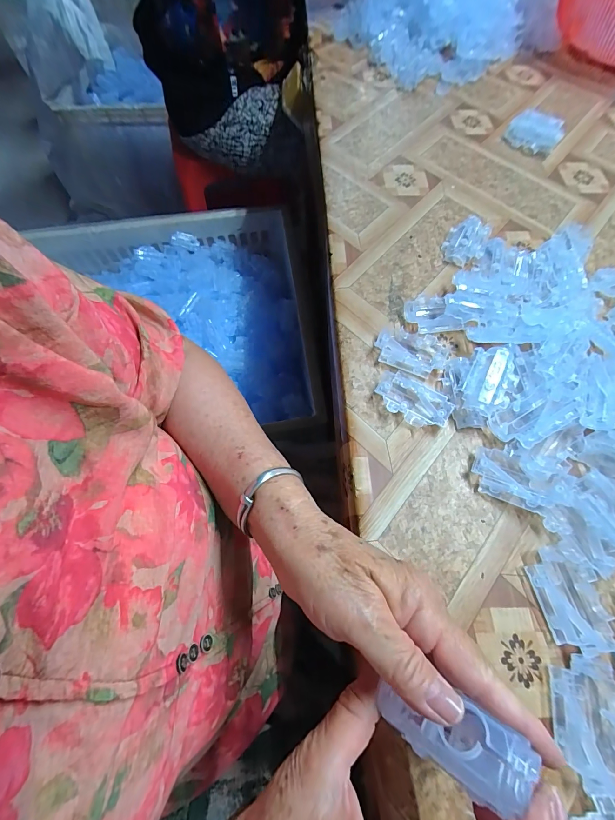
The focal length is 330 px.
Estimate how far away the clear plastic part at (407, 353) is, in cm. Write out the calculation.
Opposite edges: (377, 338), (445, 363)
Actual size ≈ 7.3 cm
Size in pixels = sqrt((445 - 377)^2 + (363 - 338)^2) = 72 px
Depth = focal length * actual size / size in pixels = 330 * 7.3 / 72 = 33.5 cm
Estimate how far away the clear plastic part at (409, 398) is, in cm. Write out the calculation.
Opposite edges: (379, 380), (448, 420)
Actual size ≈ 7.4 cm
Size in pixels = sqrt((448 - 379)^2 + (420 - 380)^2) = 80 px
Depth = focal length * actual size / size in pixels = 330 * 7.4 / 80 = 30.5 cm
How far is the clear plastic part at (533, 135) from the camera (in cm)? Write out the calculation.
Opposite edges: (509, 122), (559, 143)
Actual size ≈ 7.4 cm
Size in pixels = sqrt((559 - 509)^2 + (143 - 122)^2) = 54 px
Depth = focal length * actual size / size in pixels = 330 * 7.4 / 54 = 45.2 cm
